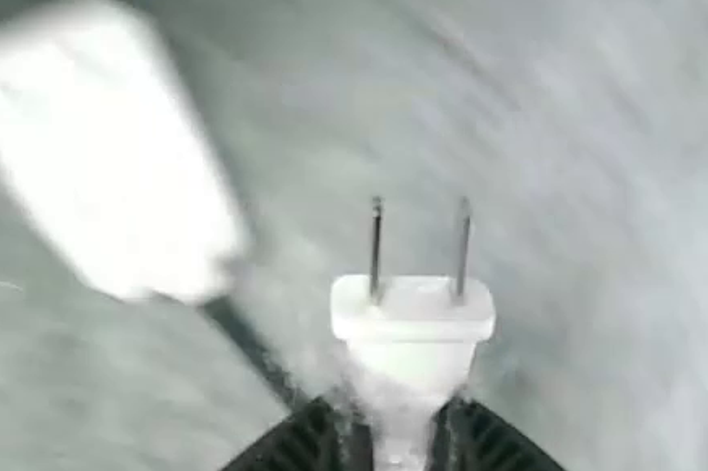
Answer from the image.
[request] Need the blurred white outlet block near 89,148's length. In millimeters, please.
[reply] ~61 millimeters
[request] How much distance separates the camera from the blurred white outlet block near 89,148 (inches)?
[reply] ~5.7 inches
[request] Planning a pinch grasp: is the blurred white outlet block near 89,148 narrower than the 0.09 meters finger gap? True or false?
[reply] true
